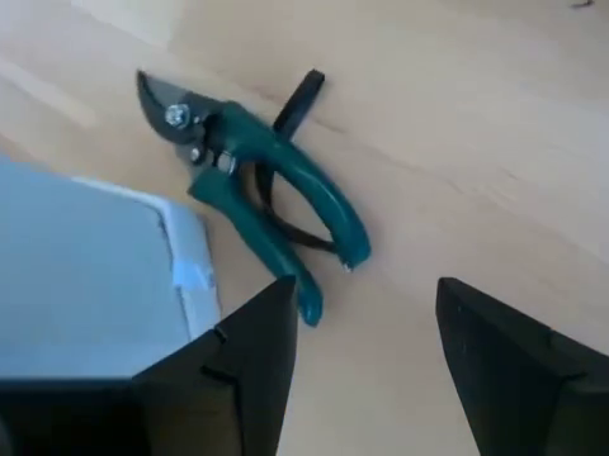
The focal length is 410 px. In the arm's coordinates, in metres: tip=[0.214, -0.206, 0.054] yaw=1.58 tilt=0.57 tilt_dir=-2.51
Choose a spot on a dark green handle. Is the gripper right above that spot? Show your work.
Dark green handle: pixel (215, 189)
Spot straight below the gripper: (413, 284)
Gap right in the image: about -0.087 m
Gap up in the image: about 0.042 m
Image right, in the arm's axes = (cos(yaw), sin(yaw)) = (cos(1.58), sin(1.58)) = (-0.009, 1.000)
Image up, in the arm's axes = (-sin(yaw), cos(yaw)) = (-1.000, -0.009)
Move = gap right * image right + gap up * image up = -0.087 * (-0.009, 1.000) + 0.042 * (-1.000, -0.009) = (-0.041, -0.087) m
New position = tip + move = (0.214, -0.206) + (-0.041, -0.087) = (0.173, -0.293) m
Length of the move = sqrt((-0.041)^2 + (-0.087)^2) = 0.096 m
Lined up (within 0.02 m)? 0.096 >= 0.02, so no
